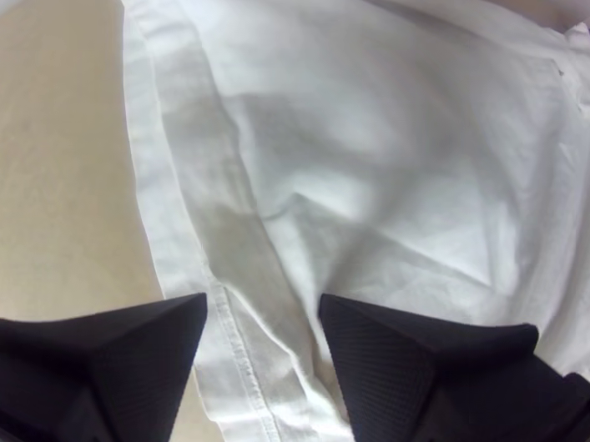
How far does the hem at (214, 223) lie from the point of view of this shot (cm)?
about 12 centimeters
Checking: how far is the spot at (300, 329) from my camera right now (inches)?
about 5 inches
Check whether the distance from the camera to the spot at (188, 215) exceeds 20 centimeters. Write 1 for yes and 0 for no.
0
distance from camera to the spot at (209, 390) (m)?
about 0.11 meters
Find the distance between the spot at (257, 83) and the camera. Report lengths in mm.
about 124 millimeters
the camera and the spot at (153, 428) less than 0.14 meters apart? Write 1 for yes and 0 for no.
1
